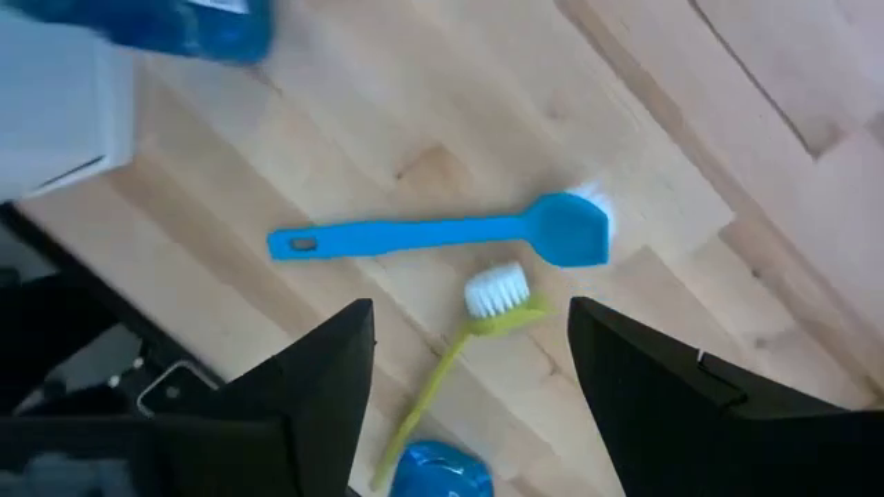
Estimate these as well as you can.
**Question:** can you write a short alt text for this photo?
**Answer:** a blue brush and a yellow-green brush lie on a light wooden surface, seen from above between two black gripper fingers.

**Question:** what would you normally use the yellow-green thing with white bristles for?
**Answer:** it's normally used for scrubbing things clean.

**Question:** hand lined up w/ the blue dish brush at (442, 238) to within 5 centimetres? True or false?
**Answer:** True.

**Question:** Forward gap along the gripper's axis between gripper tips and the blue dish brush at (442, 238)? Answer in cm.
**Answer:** Around 14.3 centimetres forward.

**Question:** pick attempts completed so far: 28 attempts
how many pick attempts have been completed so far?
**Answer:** 28 attempts

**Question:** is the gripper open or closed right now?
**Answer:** it's open, with a clear gap between the two black fingers.

